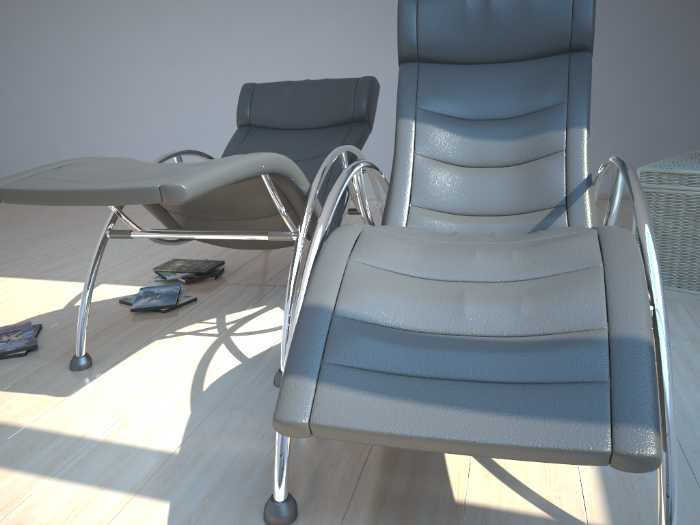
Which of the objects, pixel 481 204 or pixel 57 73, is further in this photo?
pixel 57 73

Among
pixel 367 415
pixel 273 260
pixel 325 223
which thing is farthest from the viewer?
pixel 273 260

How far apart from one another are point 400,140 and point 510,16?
63 centimetres

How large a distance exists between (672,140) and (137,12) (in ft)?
14.4

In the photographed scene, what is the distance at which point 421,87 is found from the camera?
2.31 metres

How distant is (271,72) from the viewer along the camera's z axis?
16.4ft

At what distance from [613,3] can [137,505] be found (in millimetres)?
4378

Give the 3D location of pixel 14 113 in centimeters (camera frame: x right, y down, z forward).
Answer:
(-317, -141, 571)

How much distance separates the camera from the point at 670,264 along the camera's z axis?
2570 millimetres

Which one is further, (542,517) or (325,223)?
(325,223)

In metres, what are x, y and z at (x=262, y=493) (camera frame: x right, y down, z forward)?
(-0.20, 0.53, 1.40)

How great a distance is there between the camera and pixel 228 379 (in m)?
1.97

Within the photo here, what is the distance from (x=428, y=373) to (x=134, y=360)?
1.40 metres

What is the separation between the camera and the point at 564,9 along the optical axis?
7.21 ft

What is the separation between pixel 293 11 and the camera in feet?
15.8

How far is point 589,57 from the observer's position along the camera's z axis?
220 cm

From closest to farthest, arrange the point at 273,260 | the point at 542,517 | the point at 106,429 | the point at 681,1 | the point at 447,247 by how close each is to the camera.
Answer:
the point at 542,517
the point at 447,247
the point at 106,429
the point at 273,260
the point at 681,1

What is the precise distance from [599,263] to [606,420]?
0.39 metres

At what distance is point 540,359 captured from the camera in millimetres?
1067

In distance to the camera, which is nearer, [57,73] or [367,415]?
[367,415]

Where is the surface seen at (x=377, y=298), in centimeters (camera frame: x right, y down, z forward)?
(6, 7, 125)

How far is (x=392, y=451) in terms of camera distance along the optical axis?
1533 millimetres

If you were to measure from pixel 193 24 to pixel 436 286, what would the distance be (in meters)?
4.51
